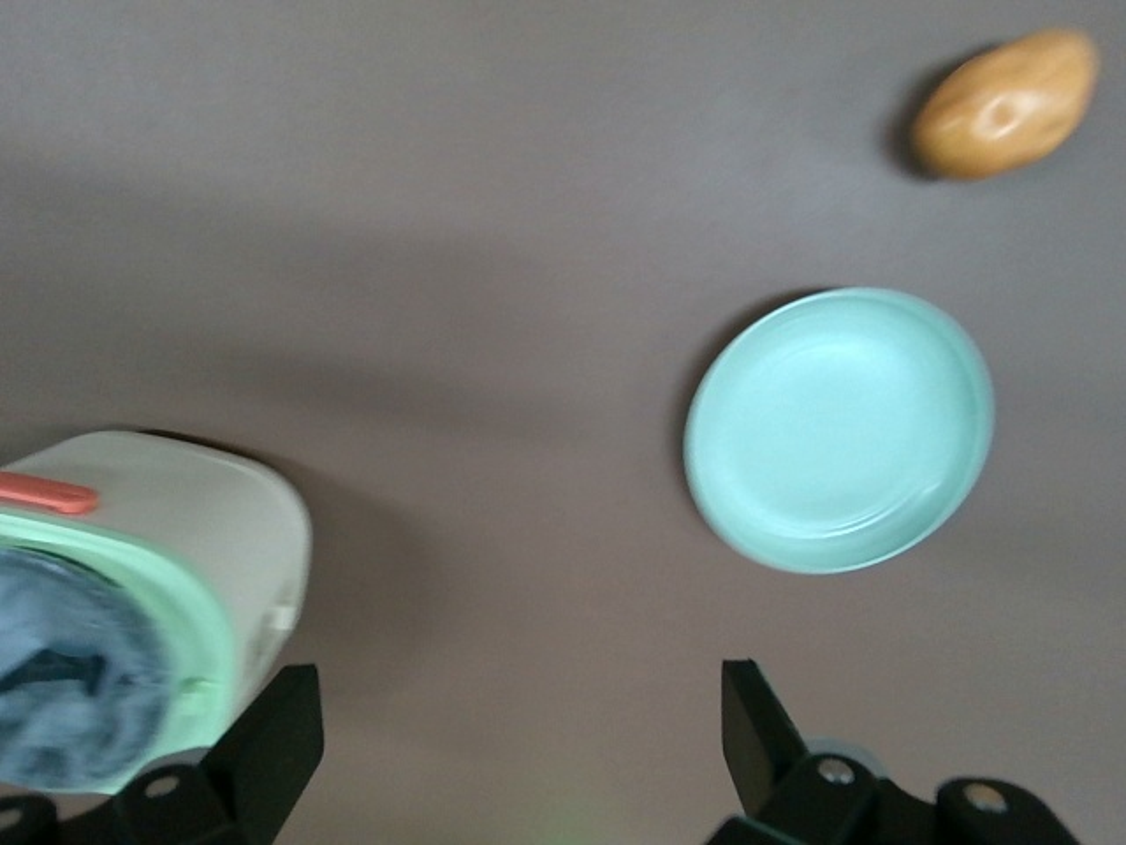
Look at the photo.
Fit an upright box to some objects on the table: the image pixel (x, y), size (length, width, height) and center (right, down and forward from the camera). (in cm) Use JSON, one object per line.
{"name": "brown potato", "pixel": [1007, 108], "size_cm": [9.5, 6.3, 5.5], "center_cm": [24.8, -18.0, 38.8]}
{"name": "turquoise plate", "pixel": [841, 428], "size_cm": [19.9, 19.6, 2.1], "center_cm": [18.6, 0.9, 46.4]}

